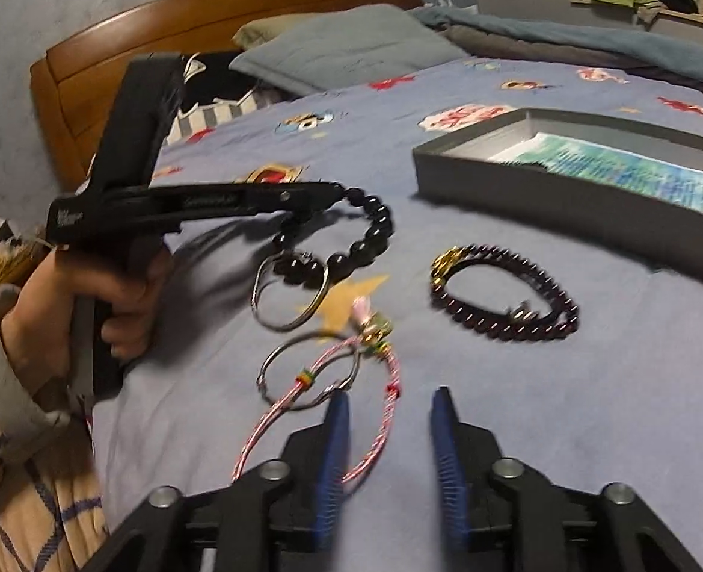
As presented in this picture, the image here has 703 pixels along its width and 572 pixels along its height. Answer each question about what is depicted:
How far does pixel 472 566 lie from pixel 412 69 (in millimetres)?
1074

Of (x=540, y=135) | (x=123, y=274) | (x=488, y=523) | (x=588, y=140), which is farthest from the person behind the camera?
(x=540, y=135)

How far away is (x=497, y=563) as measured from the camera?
76 millimetres

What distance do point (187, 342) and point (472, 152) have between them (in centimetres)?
27.1

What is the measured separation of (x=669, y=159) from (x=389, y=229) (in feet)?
0.902

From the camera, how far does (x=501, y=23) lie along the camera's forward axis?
97.7 centimetres

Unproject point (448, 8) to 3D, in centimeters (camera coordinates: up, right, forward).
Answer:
(110.6, 34.7, 112.3)

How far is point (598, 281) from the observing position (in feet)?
0.476

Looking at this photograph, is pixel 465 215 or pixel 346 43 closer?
pixel 465 215

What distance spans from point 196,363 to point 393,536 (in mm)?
144

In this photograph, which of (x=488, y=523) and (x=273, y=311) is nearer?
(x=488, y=523)

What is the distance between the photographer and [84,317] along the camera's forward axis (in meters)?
0.186

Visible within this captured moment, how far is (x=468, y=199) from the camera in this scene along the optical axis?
234 mm

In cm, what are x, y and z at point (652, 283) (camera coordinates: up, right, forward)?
(0.4, 14.1, 13.2)

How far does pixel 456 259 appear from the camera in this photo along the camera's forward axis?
0.179 metres

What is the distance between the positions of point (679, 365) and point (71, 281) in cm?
28.6

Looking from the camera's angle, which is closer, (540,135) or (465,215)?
(465,215)

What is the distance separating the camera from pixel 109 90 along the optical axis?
0.835 meters

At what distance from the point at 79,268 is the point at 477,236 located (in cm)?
22.5

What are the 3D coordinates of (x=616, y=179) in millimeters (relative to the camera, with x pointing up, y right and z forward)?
(88, 204, 228)

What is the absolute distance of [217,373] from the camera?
182 millimetres

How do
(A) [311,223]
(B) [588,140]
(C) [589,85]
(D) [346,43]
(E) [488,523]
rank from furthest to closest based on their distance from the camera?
(D) [346,43] > (C) [589,85] > (B) [588,140] > (A) [311,223] > (E) [488,523]

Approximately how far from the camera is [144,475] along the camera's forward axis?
0.472ft
